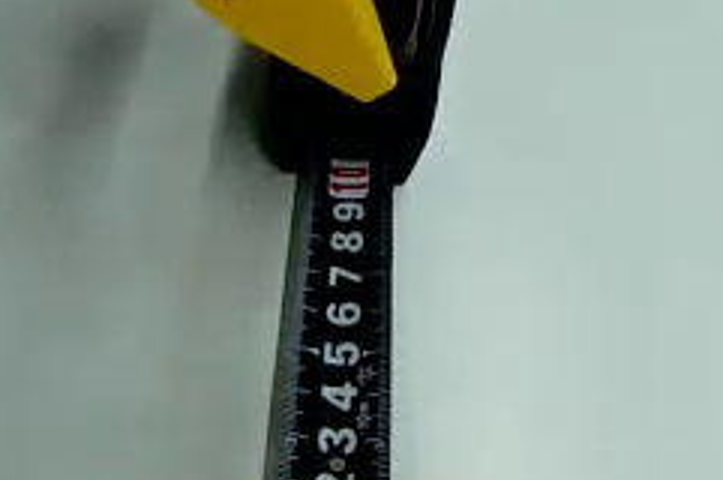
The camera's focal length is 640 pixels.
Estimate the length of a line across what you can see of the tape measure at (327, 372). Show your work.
Actual span ~ 2.3 cm
Edge pixels: (277, 370), (388, 376)
Apparent span = sqrt((388 - 277)**2 + (376 - 370)**2) = 111 px
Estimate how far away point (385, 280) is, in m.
0.142
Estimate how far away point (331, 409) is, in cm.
12.4
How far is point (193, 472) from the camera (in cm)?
13.2
